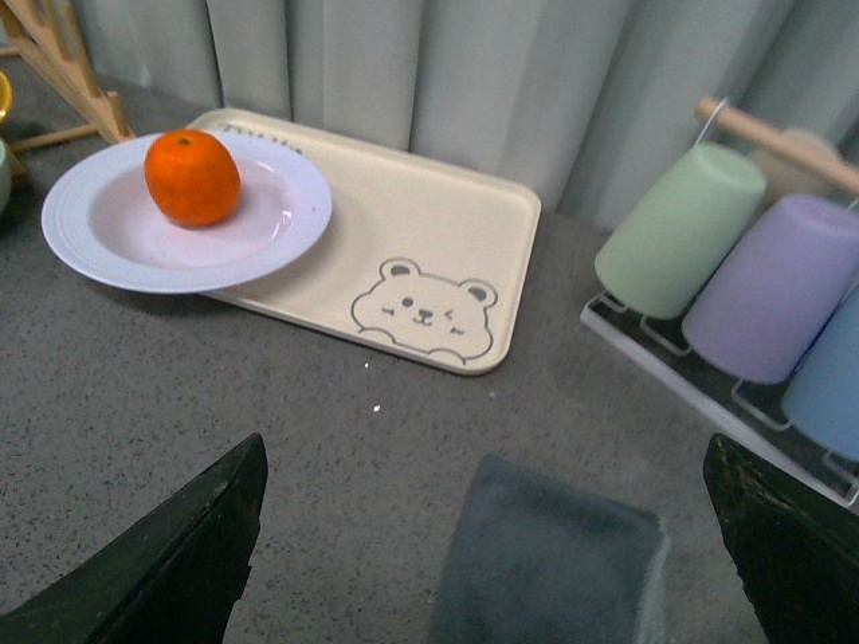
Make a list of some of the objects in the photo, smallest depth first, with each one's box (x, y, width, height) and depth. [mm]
dark gray cloth: [428, 455, 240, 189]; 301 mm
blue cup: [781, 291, 78, 169]; 320 mm
purple cup: [682, 195, 177, 189]; 330 mm
green cup: [595, 144, 171, 175]; 353 mm
wooden rack: [695, 97, 164, 98]; 359 mm
cup drying rack: [580, 97, 279, 414]; 394 mm
green cup: [0, 140, 12, 73]; 419 mm
orange fruit: [144, 129, 96, 98]; 419 mm
white plate: [42, 131, 290, 163]; 433 mm
beige bear tray: [191, 109, 350, 265]; 479 mm
wooden rack: [0, 0, 134, 184]; 550 mm

